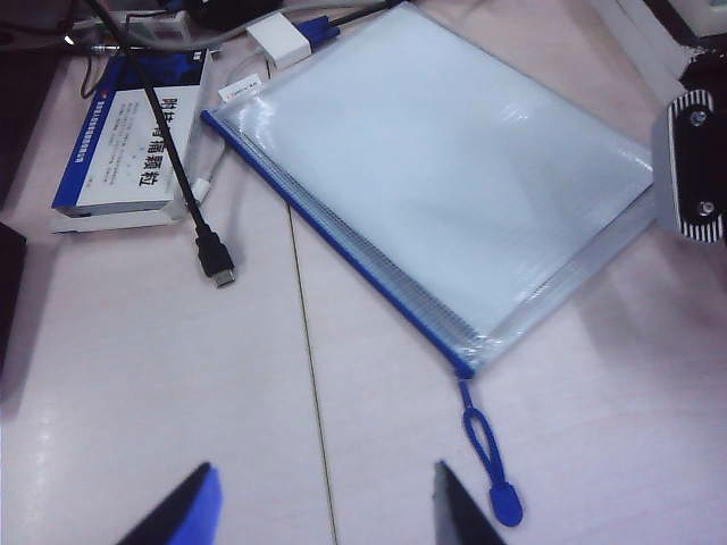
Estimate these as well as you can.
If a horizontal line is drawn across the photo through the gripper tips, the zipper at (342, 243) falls above it.
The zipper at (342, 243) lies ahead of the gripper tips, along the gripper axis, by 0.270 m.
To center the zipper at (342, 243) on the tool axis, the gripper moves 0.015 m to the left and 0.081 m down.
